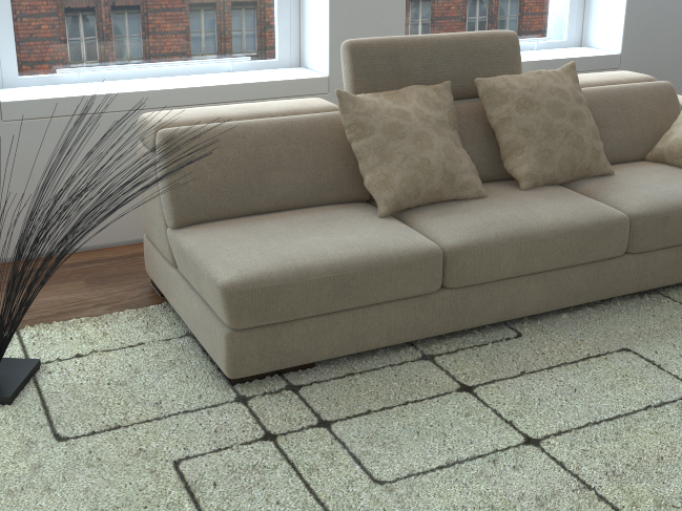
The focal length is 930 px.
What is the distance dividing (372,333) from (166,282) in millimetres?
819

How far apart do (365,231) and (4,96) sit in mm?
1707

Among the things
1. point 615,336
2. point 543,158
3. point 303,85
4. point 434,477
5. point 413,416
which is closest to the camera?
point 434,477

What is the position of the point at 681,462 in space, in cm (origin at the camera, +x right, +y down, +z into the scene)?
(91, 55, 252)

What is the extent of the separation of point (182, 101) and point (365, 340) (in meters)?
1.56

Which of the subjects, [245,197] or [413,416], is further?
[245,197]

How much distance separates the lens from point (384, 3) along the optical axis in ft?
14.1

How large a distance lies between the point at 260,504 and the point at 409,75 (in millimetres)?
1876

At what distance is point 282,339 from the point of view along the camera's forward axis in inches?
114

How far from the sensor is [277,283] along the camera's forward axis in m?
2.81

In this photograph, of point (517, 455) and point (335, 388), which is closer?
point (517, 455)

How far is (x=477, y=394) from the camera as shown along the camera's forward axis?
2.85 metres

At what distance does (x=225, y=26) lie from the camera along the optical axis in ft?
14.2

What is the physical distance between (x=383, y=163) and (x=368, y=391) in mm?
872

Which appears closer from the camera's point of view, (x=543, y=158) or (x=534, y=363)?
(x=534, y=363)

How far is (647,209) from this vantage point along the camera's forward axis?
11.3 ft

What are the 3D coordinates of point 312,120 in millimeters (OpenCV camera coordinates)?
(-105, -500, 3421)

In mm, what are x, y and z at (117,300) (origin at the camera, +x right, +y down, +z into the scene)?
(-849, 171, 3544)

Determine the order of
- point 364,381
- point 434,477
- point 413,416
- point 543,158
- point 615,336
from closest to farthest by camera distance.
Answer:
point 434,477, point 413,416, point 364,381, point 615,336, point 543,158

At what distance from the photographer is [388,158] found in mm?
3316

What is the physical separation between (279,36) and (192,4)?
451 millimetres

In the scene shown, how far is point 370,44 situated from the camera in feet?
11.6

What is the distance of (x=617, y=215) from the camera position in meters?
3.37
